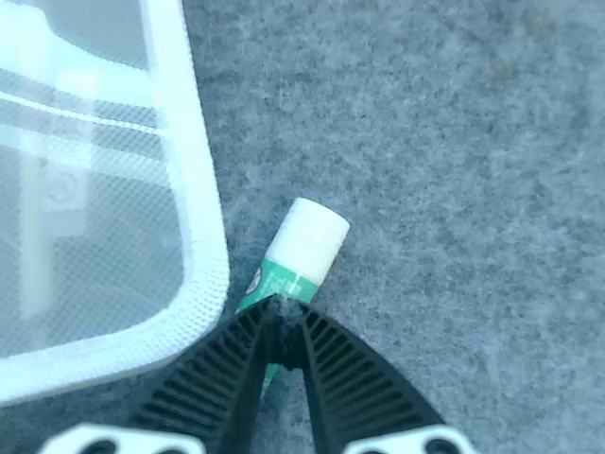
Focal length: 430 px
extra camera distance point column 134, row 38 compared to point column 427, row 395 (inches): 1.1
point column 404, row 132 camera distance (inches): 5.9
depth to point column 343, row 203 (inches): 5.8
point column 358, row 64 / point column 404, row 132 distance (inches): 1.2
